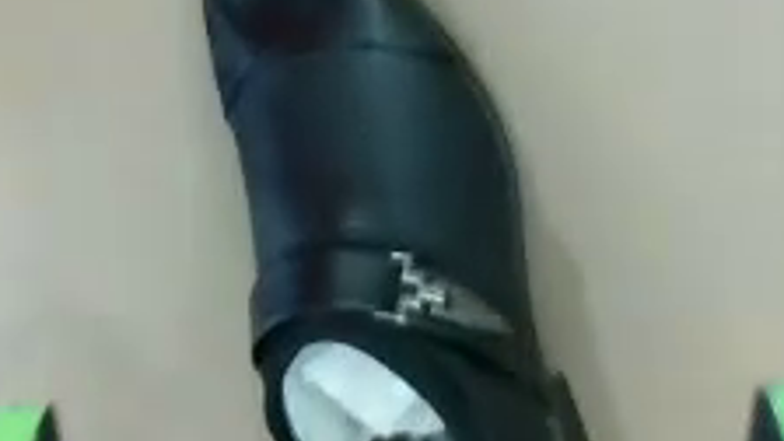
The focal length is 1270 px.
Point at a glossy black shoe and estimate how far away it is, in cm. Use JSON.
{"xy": [425, 421], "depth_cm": 37.6}
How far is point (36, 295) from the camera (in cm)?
55.1
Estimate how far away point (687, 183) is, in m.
0.42
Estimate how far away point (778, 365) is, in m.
0.41
